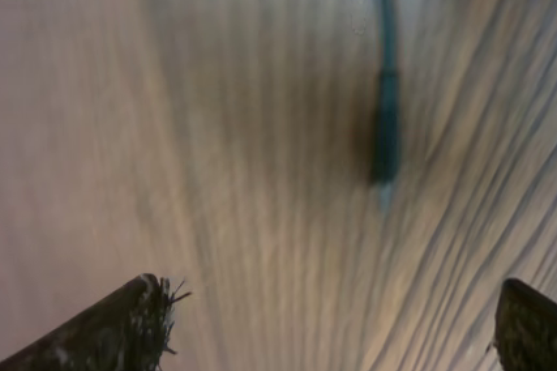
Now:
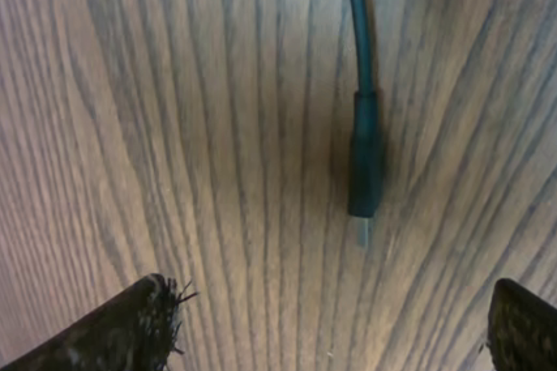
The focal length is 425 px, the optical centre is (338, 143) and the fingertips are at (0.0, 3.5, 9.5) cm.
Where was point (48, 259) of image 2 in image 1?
[90, 228]
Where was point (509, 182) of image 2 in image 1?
[515, 156]
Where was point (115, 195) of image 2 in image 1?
[156, 167]
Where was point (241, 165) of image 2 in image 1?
[272, 139]
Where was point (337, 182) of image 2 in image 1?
[359, 154]
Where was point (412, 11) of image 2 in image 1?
out of view
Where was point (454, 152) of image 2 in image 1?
[466, 128]
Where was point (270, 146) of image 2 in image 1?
[299, 122]
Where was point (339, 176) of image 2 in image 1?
[361, 149]
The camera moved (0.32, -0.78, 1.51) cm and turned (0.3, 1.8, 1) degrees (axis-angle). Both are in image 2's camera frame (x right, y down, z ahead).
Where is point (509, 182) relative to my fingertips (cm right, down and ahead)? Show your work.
Match in image 1: (515, 156)
Lens distortion: small
Corrected for the turn = (515, 156) rotated by (-0.3, -1.8, -1) degrees = (500, 155)
Parallax in y = 155 - 182 = -27 px
Pixels from centre = 155 - 143 = 12 px
Depth = (focal length * move down - pixels from centre * move ahead) / parallax = (425 * (-0.78) - 12 * 1.51) / (-27) = (-331.5 - 18.12) / (-27) = -349.62 / (-27) = 12.9 cm
Right of the camera = (x - centre x) * depth / focal length = (509 - 338) * 12.9 / 425 = 5.2 cm
Down from the camera = (y - centre y) * depth / focal length = (182 - 143) * 12.9 / 425 = 1.2 cm
From the fingertips = (right, down, depth) - fingertips = (5.2, 1.2, 12.9) - (0.0, 3.5, 9.5) = (5.2, -2.3, 3.4) cm
Between the fingers? no
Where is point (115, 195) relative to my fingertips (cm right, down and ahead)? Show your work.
Match in image 1: (156, 167)
Lens distortion: small
Corrected for the turn = (156, 167) rotated by (-0.3, -1.8, -1) degrees = (140, 173)
Parallax in x = 140 - 115 = 25 px
Pixels from centre = 140 - 338 = -198 px
Depth = (focal length * move right - pixels from centre * move ahead) / parallax = (425 * 0.32 - (-198) * 1.51) / 25 = (136 - (-298.98)) / 25 = 434.98 / 25 = 17.4 cm
Right of the camera = (x - centre x) * depth / focal length = (115 - 338) * 17.4 / 425 = -9.1 cm
Down from the camera = (y - centre y) * depth / focal length = (195 - 143) * 17.4 / 425 = 2.1 cm
From the fingertips = (right, down, depth) - fingertips = (-9.1, 2.1, 17.4) - (0.0, 3.5, 9.5) = (-9.1, -1.4, 7.9) cm
Between the fingers? no
